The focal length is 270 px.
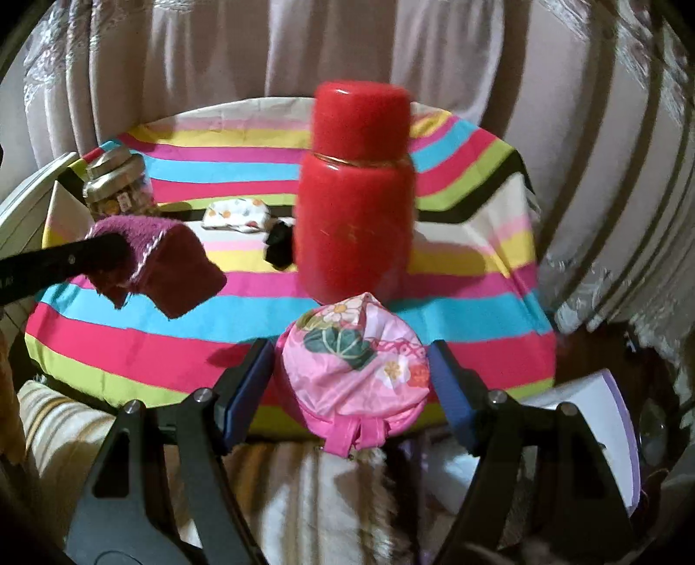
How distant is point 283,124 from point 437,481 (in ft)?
2.227

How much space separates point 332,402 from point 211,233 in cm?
38.4

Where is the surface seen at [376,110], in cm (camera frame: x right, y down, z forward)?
(1.9, -11.8, 17.2)

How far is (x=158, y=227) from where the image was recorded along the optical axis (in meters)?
0.121

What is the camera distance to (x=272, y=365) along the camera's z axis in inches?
4.24

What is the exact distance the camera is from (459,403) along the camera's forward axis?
7.5 centimetres

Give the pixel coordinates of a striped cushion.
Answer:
[304, 500]

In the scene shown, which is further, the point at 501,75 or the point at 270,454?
the point at 501,75

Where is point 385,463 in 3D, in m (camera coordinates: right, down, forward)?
(0.029, 0.161, 0.181)

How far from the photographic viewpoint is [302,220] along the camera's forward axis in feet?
0.802

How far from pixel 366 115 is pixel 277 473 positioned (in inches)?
10.39

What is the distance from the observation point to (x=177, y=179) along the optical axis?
50.4 centimetres

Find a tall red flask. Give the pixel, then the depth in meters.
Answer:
(354, 196), 0.206 meters

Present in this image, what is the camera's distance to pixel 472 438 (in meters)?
0.062

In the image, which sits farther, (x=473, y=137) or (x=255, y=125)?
(x=255, y=125)

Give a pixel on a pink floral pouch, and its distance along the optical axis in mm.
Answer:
(354,370), 104 mm

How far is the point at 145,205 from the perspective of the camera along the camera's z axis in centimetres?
36.1

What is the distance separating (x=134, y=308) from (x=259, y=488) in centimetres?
29.2

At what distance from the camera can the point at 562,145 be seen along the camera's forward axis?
1.355 feet

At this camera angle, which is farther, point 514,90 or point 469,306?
point 514,90
